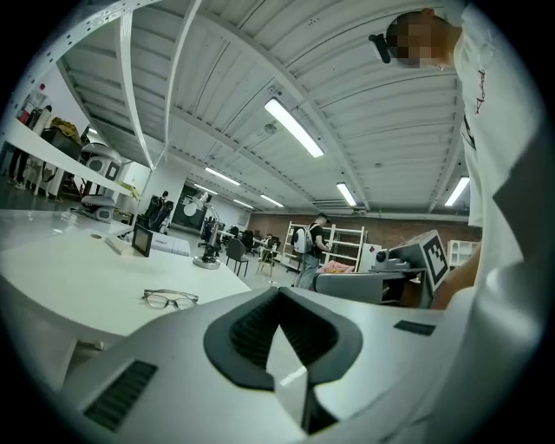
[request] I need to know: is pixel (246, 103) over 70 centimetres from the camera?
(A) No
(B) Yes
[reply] B
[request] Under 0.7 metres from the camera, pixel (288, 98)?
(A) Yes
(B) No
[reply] B
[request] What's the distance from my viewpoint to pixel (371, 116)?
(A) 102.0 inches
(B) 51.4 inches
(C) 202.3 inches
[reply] B
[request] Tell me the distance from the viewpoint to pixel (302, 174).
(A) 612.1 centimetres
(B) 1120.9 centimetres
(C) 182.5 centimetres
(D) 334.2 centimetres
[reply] D
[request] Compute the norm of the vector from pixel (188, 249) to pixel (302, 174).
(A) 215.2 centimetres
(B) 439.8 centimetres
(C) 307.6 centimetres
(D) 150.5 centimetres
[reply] C
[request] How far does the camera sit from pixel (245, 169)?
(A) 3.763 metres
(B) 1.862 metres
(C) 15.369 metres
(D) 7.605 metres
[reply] A
